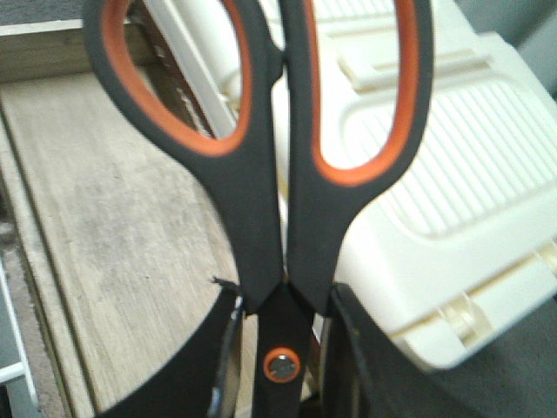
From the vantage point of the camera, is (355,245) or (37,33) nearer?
(355,245)

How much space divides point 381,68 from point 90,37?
8.30 inches

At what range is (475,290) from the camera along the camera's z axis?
8.68 inches

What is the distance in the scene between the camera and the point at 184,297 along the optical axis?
31.4cm

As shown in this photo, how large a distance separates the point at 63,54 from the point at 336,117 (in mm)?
242

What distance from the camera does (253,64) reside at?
9.6cm

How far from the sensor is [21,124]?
33.3cm

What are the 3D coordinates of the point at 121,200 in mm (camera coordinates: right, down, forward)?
(-124, 1, 332)

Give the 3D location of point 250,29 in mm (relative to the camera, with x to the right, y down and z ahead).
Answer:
(-7, -37, 94)

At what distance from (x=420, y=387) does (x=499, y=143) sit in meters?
0.255

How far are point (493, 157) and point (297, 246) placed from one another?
215mm

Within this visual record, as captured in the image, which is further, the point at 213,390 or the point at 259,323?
the point at 259,323

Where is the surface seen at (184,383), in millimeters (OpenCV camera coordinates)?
(-16, 30, 71)

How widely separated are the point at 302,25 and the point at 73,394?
24.2cm

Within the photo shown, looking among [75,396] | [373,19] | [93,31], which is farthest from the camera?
[373,19]

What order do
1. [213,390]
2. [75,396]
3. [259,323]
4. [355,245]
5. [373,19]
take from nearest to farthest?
1. [213,390]
2. [259,323]
3. [355,245]
4. [75,396]
5. [373,19]

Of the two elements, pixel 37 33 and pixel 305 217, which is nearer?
pixel 305 217

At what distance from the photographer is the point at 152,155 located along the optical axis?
360 millimetres

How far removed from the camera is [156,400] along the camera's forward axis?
0.066 metres

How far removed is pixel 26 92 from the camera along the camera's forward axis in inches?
13.64

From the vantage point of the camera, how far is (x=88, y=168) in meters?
0.335

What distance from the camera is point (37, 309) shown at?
248mm

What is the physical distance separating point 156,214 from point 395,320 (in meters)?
0.211
